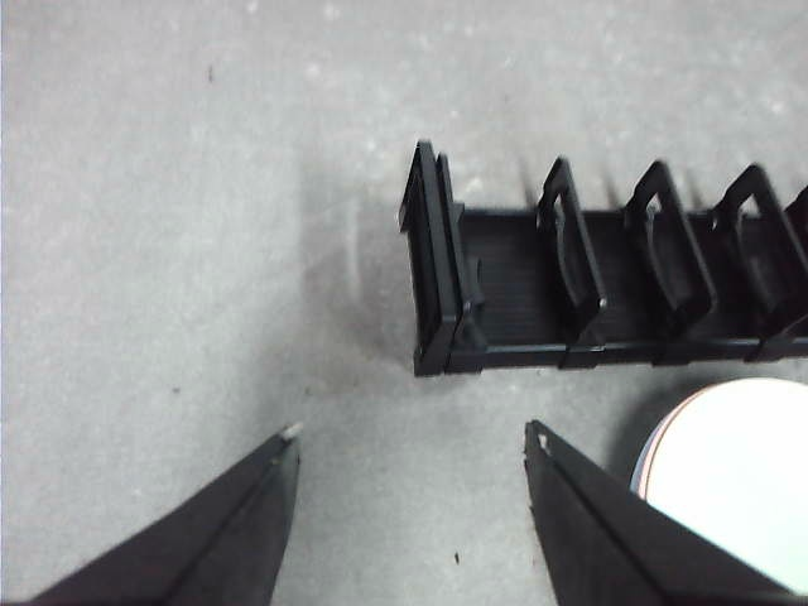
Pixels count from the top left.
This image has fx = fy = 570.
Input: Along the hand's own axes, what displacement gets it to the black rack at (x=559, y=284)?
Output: right by 9.4 centimeters / down by 4.8 centimeters / forward by 24.9 centimeters
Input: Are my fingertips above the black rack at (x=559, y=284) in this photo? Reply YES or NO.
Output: NO
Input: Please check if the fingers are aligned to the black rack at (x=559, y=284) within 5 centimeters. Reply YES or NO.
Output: NO
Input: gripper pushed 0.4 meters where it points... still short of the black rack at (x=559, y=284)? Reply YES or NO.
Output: NO
